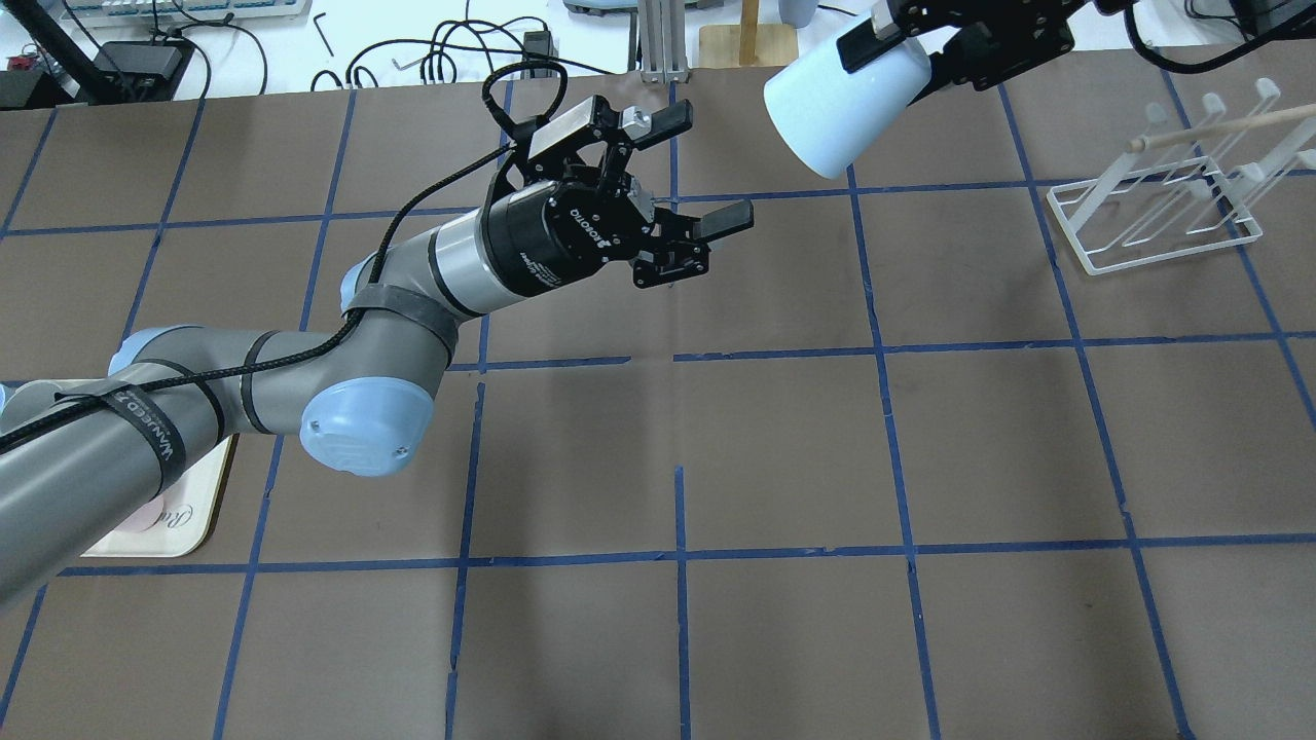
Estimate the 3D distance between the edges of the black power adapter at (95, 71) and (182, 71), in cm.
13.0
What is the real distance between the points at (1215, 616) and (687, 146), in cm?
82.9
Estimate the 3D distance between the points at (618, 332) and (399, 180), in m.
0.411
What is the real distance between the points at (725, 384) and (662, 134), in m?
0.471
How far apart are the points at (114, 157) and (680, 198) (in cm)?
86.4
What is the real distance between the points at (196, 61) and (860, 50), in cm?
130.8
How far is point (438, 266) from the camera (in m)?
0.520
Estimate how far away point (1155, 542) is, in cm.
76.7
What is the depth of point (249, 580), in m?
0.800
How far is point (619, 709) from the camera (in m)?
0.726
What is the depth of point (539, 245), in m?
0.486
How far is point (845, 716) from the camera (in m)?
0.714
